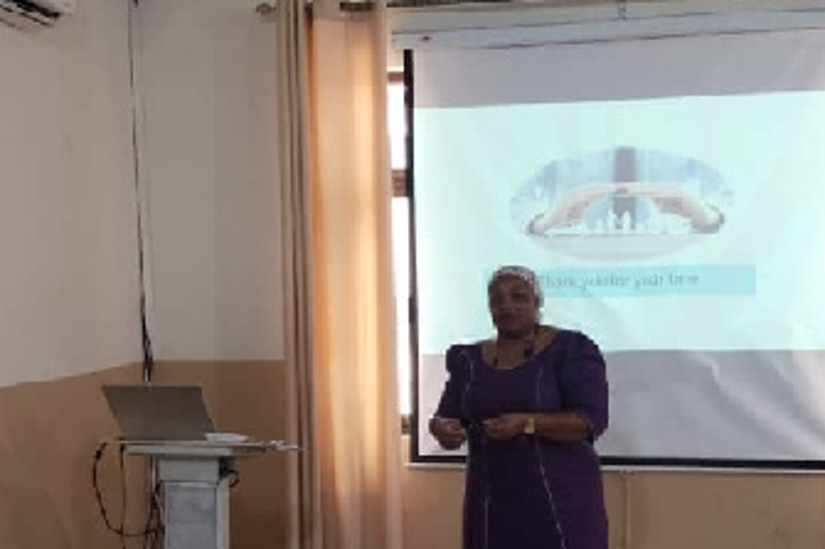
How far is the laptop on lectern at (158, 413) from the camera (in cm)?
294.9
